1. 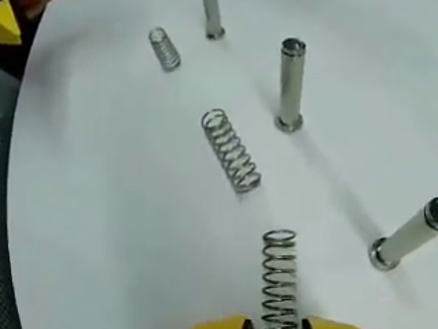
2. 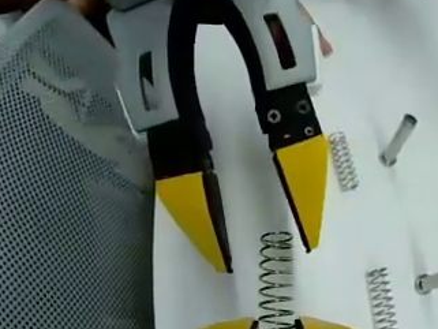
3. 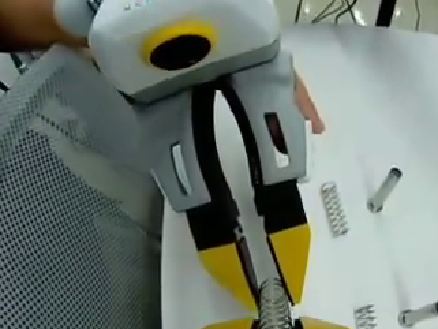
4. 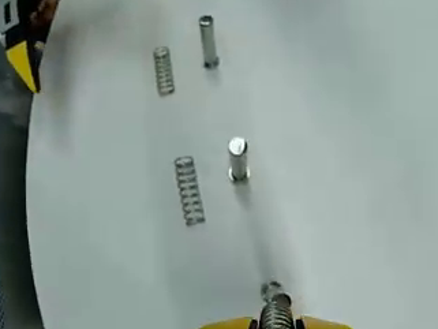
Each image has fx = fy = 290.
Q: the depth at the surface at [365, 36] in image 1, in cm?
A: About 21.5 cm.
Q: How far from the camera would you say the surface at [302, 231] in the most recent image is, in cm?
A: About 20.9 cm.
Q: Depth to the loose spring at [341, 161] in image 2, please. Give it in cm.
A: About 23.2 cm.
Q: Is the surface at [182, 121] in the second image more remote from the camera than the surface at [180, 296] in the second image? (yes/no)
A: No.
